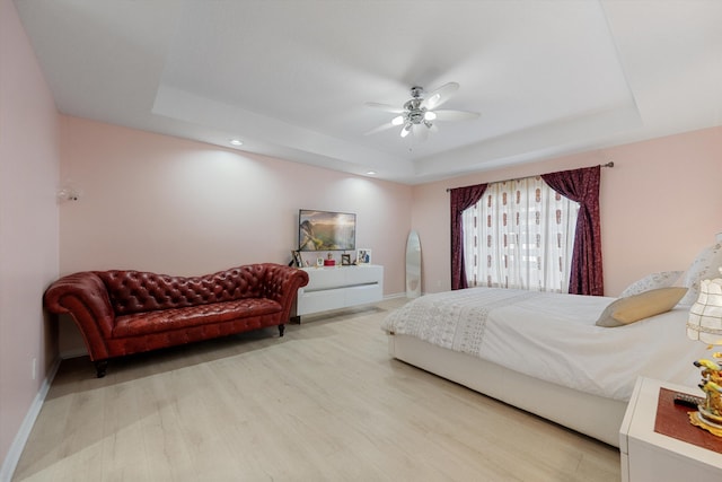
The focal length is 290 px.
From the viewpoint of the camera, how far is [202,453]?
163cm

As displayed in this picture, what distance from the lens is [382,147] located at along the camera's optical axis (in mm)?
4852

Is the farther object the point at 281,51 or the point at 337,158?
the point at 337,158

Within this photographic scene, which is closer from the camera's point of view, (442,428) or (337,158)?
(442,428)

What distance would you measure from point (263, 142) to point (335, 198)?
1.68m

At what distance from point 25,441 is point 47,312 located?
123 cm

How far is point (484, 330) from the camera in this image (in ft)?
7.21

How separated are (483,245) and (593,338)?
140 inches

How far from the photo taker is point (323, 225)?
487 centimetres

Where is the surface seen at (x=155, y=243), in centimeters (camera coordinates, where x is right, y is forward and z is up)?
(-243, 343, -3)

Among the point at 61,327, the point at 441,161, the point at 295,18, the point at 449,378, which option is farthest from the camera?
the point at 441,161

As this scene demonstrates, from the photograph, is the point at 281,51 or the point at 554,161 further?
the point at 554,161

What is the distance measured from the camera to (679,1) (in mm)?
1588

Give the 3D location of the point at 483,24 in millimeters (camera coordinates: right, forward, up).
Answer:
(872, 2072, 1543)

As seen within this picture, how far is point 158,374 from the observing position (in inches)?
103

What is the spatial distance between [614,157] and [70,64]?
5794mm

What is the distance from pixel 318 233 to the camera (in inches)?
190

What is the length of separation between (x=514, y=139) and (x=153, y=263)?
5.05 meters

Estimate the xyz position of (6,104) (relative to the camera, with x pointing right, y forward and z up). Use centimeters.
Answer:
(-189, 155, 73)

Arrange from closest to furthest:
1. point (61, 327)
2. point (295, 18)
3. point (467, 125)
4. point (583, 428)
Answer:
1. point (583, 428)
2. point (295, 18)
3. point (61, 327)
4. point (467, 125)

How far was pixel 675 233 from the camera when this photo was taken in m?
3.43

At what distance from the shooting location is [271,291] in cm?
383

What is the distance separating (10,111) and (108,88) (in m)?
1.04
